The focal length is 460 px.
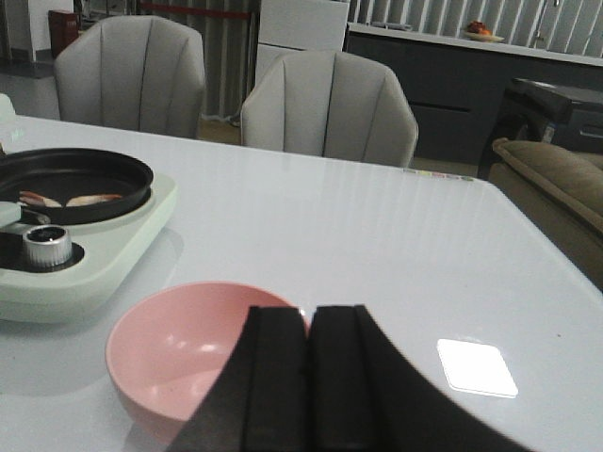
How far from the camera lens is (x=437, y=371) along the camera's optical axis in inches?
15.49

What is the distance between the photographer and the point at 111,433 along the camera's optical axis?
0.988 feet

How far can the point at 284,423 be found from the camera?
74 millimetres

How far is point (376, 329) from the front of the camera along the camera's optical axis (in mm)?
100

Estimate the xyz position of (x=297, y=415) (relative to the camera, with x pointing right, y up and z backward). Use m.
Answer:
(0.000, -0.033, -0.076)

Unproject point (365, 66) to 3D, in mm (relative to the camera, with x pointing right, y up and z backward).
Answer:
(185, 416, -1303)

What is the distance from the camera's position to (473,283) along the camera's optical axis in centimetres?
53.7

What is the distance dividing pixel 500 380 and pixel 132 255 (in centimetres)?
33.3

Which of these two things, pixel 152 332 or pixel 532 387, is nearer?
pixel 152 332

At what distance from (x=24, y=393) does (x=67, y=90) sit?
138.6 cm

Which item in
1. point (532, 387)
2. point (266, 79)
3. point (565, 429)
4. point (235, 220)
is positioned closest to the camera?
point (565, 429)

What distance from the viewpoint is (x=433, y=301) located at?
49.1cm

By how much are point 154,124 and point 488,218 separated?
121.3 centimetres

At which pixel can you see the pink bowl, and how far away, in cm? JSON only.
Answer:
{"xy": [180, 353], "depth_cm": 33.1}

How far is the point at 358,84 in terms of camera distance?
1.303 metres

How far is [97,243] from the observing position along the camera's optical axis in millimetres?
399

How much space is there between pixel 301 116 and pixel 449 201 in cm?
63.8

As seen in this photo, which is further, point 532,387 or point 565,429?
point 532,387
